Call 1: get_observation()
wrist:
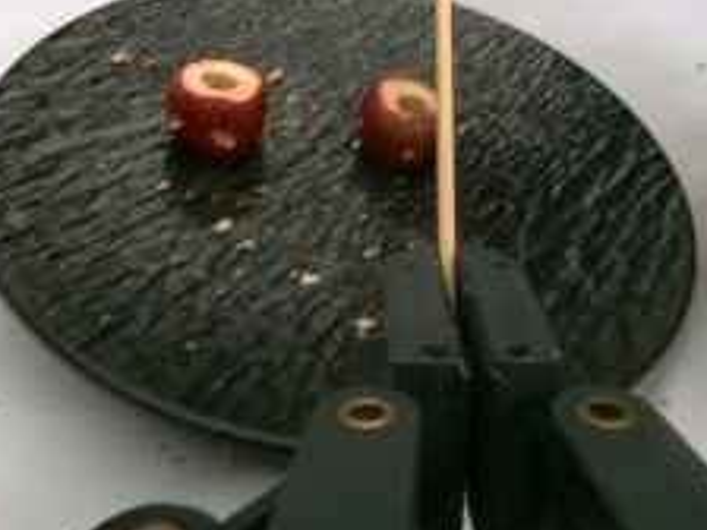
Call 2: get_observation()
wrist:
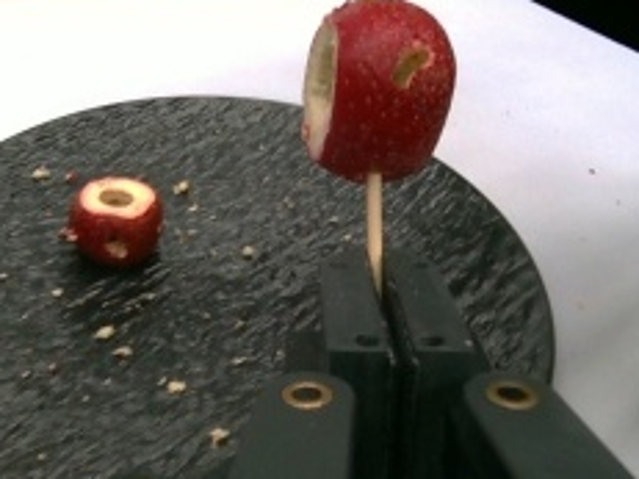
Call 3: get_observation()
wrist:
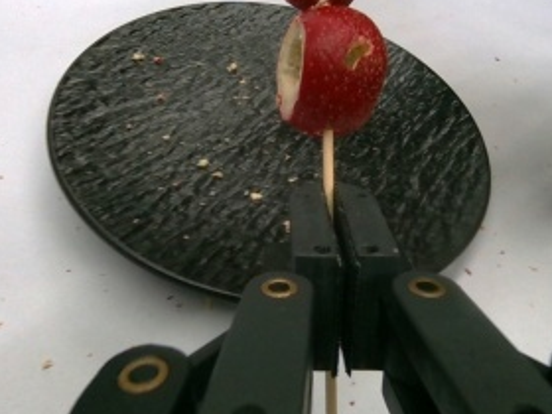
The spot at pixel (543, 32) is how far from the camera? ~14.1 inches
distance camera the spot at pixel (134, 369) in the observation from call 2 ~6.7 inches
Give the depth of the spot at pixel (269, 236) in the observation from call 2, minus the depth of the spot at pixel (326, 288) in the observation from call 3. 5.8 inches
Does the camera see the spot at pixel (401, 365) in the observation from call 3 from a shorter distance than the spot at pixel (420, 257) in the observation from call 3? yes
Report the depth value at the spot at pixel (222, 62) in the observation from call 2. ~13.9 inches
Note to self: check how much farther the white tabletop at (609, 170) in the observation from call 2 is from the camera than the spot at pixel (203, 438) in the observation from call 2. ~6.4 inches
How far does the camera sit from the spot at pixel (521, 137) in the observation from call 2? ~13.1 inches
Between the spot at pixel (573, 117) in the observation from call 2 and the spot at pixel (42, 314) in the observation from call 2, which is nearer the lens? the spot at pixel (42, 314) in the observation from call 2
